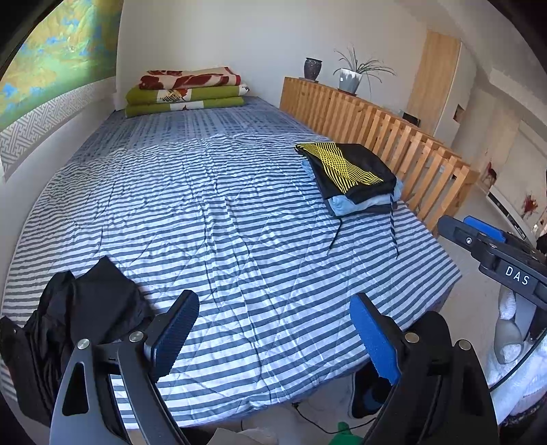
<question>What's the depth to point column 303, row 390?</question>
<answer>26.0 centimeters</answer>
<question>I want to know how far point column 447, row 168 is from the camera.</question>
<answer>46.9 centimeters</answer>
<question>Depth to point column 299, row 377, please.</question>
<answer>27.6 centimeters</answer>
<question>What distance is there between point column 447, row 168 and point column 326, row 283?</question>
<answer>53.3 centimeters</answer>
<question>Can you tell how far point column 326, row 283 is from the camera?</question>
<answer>42.2 centimeters</answer>
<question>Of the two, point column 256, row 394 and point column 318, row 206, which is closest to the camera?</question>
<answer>point column 256, row 394</answer>
